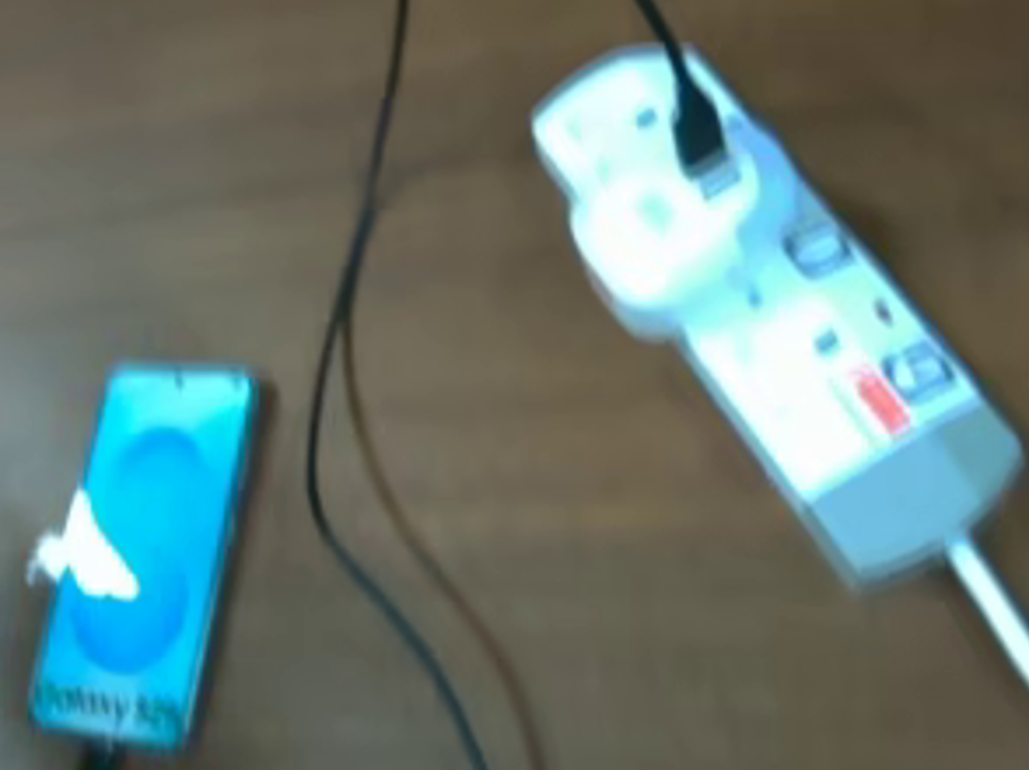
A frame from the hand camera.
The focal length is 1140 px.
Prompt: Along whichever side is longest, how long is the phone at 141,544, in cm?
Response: ~14.5 centimeters

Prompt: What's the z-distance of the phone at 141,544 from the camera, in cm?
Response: ~43.2 centimeters

